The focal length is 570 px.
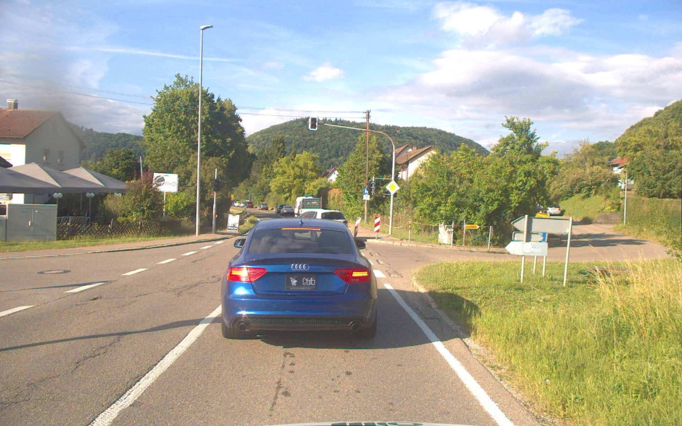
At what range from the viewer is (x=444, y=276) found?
12.2m

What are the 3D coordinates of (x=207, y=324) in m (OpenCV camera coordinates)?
(-1.82, 1.44, 7.51)

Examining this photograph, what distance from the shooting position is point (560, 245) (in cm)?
3187

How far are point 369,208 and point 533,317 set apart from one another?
158ft

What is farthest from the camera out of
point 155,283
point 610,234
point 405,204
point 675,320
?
point 405,204

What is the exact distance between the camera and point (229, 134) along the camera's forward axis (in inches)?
2854

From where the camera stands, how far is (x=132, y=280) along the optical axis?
12581mm

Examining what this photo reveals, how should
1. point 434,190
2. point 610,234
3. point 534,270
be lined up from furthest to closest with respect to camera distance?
point 610,234, point 434,190, point 534,270

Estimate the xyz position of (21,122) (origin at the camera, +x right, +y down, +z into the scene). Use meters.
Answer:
(-29.05, -7.40, 51.26)

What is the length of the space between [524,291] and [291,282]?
6.98 m

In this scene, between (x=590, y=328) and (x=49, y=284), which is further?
(x=49, y=284)

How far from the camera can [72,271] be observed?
14.9 m

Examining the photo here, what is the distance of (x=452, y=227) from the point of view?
97.0ft

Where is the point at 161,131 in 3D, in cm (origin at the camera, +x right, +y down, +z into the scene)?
(-2295, -922, 7092)

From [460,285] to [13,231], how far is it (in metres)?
20.4

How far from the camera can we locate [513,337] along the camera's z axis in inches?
256

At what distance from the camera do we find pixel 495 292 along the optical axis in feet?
34.3

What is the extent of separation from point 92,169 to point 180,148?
84.9 feet

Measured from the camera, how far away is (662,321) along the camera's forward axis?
6.65 metres

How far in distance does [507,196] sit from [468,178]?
7.57m

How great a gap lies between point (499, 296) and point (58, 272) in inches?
443

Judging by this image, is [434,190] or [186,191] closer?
[434,190]

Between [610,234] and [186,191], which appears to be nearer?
[610,234]
